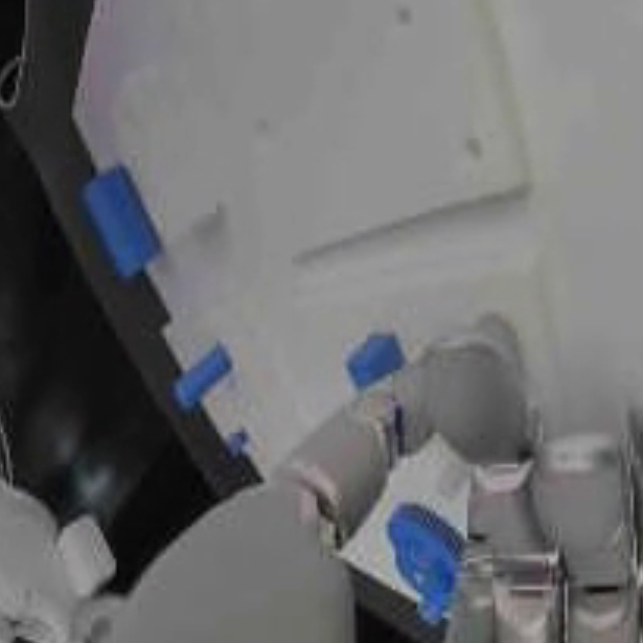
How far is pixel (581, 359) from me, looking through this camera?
10.5 centimetres
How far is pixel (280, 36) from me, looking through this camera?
13.1 centimetres
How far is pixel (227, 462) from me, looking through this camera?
50.9 centimetres
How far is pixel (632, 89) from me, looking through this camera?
7.2 centimetres
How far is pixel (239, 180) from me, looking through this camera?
19.0 centimetres
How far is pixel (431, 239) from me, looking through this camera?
13.0 centimetres
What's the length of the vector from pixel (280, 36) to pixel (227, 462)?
44.3 centimetres
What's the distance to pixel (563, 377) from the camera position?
11.2 centimetres
